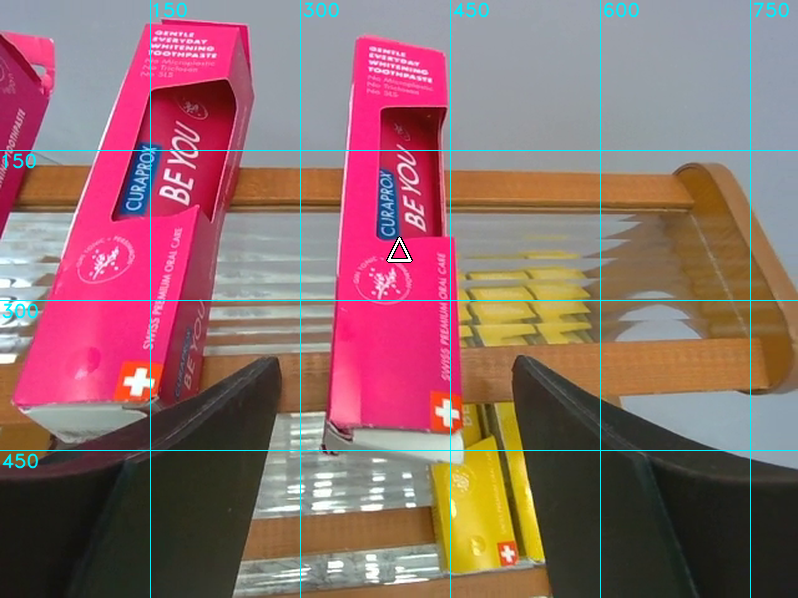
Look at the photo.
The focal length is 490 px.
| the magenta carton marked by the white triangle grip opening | 0.035m. |
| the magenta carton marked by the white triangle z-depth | 0.147m. |
